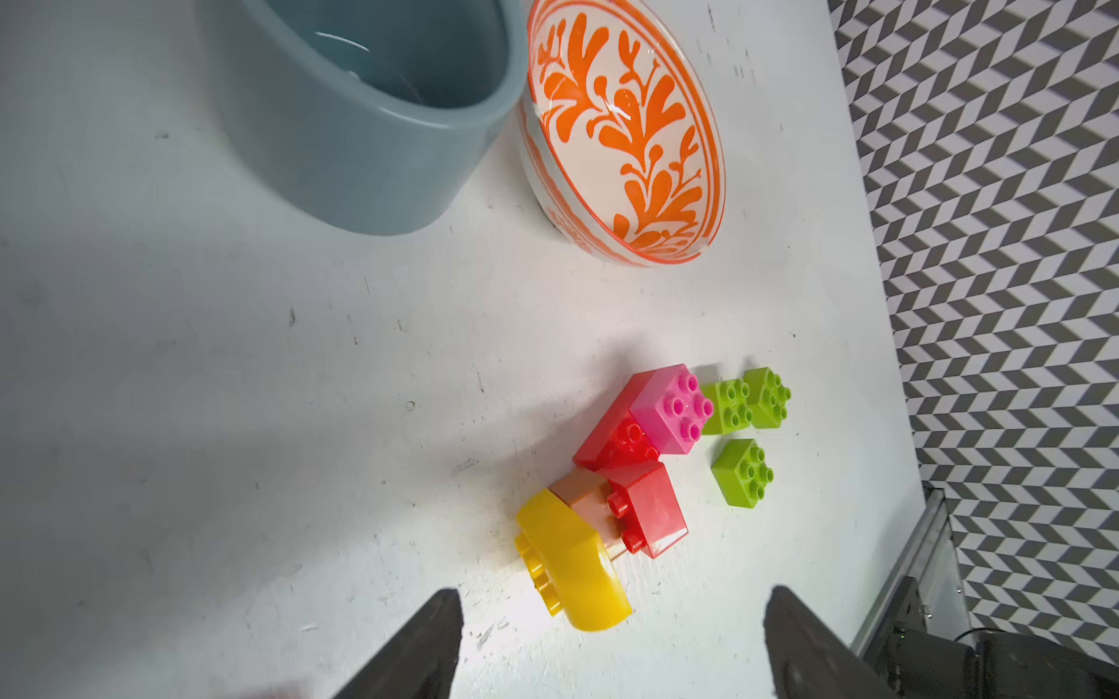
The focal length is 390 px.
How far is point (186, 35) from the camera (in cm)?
12.8
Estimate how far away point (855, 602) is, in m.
0.378
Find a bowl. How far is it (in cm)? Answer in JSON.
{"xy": [619, 134], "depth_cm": 21.7}
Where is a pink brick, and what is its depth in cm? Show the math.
Location: (670, 409)
Opposite edges: (644, 431), (700, 390)
Size in pixels = √((700 - 644)² + (431 - 390)²) = 69 px
Real size ≈ 3.6 cm
Depth = focal length · real size / size in pixels = 390 · 3.6 / 69 = 20.3 cm
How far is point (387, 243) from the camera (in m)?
0.159
